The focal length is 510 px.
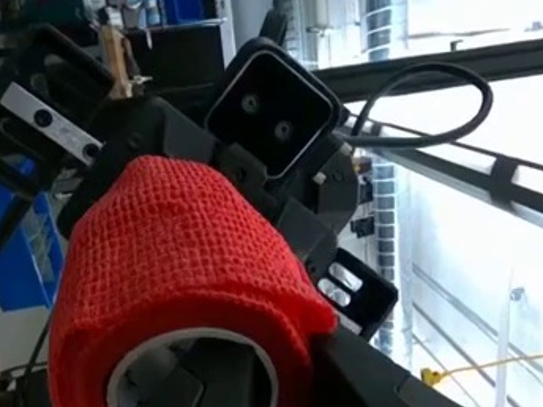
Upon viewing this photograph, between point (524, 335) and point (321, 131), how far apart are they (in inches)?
137.67

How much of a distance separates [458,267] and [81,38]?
297.7cm

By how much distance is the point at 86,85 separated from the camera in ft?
0.611

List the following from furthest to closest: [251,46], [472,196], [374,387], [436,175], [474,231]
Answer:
[474,231] > [436,175] > [472,196] > [251,46] > [374,387]

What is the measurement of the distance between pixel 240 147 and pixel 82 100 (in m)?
0.061

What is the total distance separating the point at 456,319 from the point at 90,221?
417.8cm

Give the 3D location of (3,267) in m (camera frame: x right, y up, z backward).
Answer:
(-1.045, -0.248, -1.895)

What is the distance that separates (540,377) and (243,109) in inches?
139.96

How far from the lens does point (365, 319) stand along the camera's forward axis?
227 mm

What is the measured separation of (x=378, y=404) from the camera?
65mm

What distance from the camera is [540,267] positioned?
10.040ft

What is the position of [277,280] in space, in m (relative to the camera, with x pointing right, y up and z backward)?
(0.001, -0.013, -0.088)

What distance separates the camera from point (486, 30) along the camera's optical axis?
3.178 meters

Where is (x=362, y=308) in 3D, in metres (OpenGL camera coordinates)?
(0.040, -0.047, -0.228)

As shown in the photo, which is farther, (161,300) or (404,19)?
(404,19)

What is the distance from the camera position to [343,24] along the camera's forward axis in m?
4.164

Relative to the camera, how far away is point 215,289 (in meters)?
0.082

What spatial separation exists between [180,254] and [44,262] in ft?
7.284

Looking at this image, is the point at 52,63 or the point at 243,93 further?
the point at 243,93

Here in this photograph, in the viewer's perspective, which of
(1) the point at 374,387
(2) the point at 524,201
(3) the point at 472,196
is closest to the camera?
(1) the point at 374,387

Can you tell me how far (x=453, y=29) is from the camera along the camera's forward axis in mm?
3466

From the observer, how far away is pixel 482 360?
12.137ft
